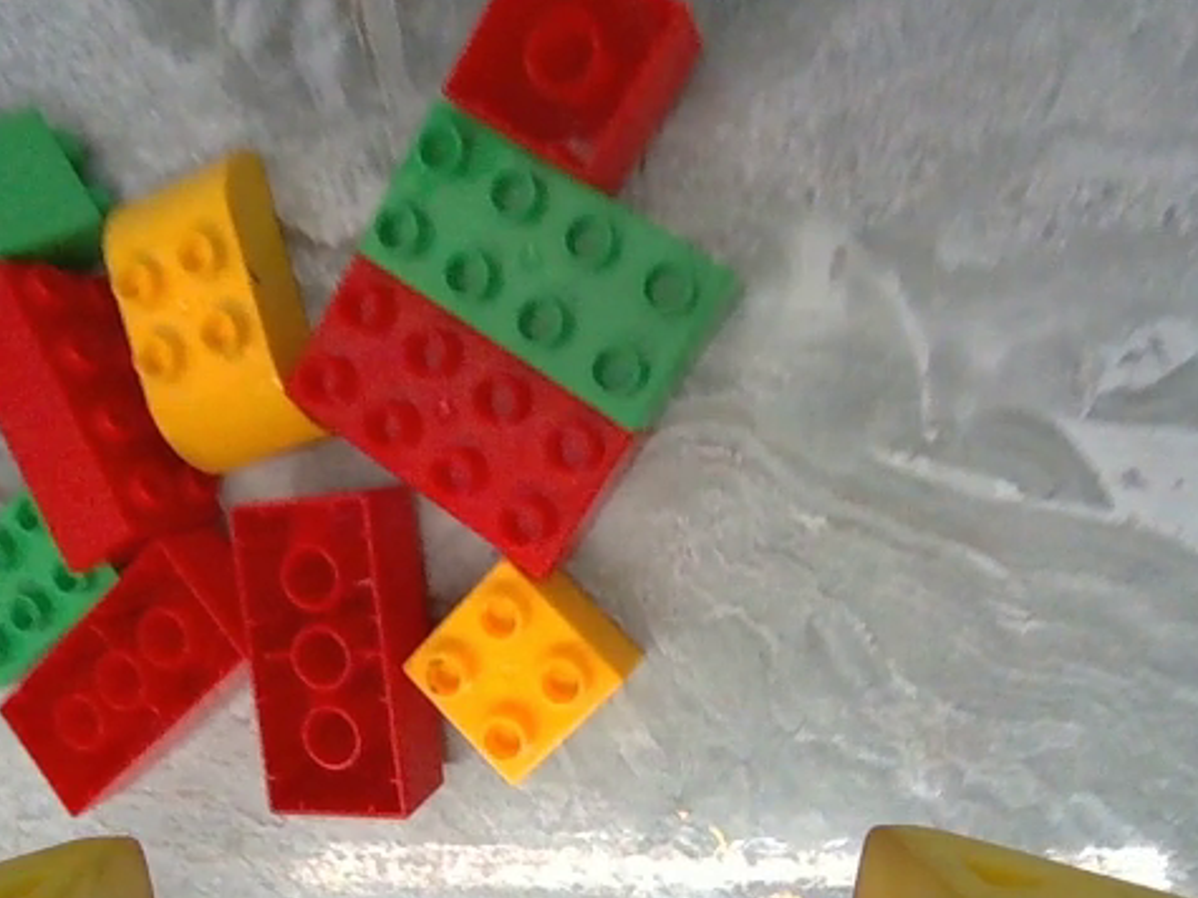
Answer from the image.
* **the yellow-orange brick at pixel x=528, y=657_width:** 3 centimetres
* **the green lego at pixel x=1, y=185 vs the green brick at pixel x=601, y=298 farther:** The green lego
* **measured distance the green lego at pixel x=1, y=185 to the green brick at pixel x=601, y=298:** 13 centimetres
